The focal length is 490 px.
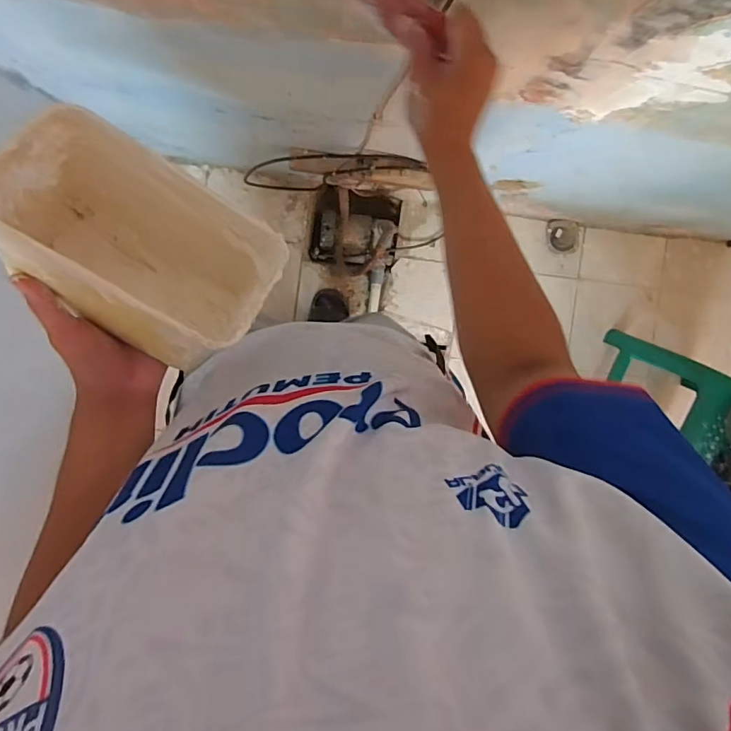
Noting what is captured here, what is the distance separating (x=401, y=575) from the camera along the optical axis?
0.721ft

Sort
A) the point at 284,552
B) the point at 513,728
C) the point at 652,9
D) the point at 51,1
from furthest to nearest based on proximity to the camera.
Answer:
the point at 51,1, the point at 652,9, the point at 284,552, the point at 513,728

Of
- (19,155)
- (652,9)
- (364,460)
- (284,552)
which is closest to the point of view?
(284,552)

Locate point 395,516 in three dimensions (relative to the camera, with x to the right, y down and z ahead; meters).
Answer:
(0.016, 0.067, 0.245)

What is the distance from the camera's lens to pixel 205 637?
216 mm

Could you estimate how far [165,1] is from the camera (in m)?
0.491

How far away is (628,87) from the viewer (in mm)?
545

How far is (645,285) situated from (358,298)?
0.978 m

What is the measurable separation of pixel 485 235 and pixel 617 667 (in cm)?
34.1

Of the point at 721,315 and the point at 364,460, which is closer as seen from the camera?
the point at 364,460

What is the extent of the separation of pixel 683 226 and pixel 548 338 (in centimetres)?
140.7

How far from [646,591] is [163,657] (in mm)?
192

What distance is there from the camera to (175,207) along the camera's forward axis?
1.303 feet

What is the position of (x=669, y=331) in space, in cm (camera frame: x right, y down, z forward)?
(104.4, -13.2, 161.7)

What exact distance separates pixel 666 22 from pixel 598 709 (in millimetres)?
528

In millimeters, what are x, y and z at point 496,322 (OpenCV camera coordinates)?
(125, -46, 454)

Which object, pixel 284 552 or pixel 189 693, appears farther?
pixel 284 552

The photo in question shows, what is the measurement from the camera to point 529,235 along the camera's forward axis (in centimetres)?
150.5

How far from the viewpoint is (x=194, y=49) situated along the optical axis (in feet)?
2.084

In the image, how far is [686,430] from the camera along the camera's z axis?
3.992 feet

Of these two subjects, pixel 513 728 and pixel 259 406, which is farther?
pixel 259 406

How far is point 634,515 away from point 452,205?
1.004 feet

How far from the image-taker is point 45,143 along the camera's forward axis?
34.5cm
